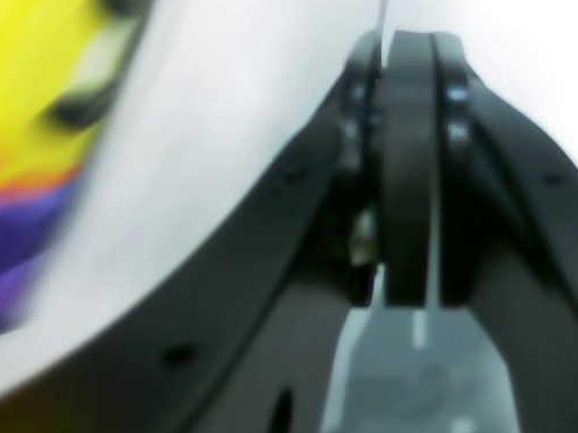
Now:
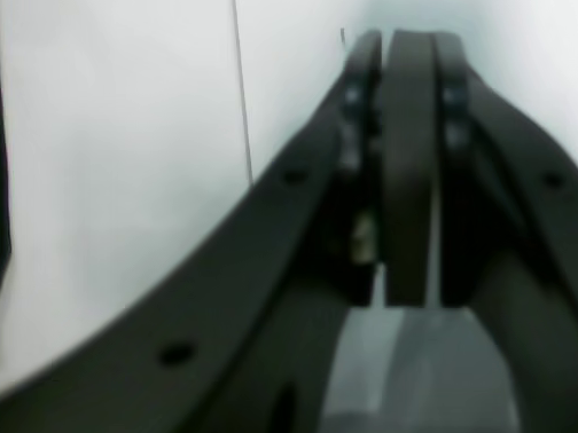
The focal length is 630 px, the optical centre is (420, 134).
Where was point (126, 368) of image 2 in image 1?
on the gripper
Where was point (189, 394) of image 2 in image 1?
on the gripper
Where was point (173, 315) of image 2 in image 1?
on the gripper
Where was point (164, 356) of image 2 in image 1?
on the gripper
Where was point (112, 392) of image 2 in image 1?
on the gripper
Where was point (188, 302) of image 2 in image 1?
on the gripper
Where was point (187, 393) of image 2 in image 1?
on the gripper
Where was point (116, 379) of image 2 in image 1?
on the gripper
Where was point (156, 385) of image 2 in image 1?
on the gripper
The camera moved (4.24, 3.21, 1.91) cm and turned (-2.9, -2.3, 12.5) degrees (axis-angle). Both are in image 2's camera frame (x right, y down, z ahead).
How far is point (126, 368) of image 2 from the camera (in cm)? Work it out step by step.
Match in image 1: it moves with the camera, so can't triangulate
Estimated depth: about 5.7 cm
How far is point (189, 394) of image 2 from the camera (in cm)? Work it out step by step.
Match in image 1: it moves with the camera, so can't triangulate
Estimated depth: about 5.4 cm
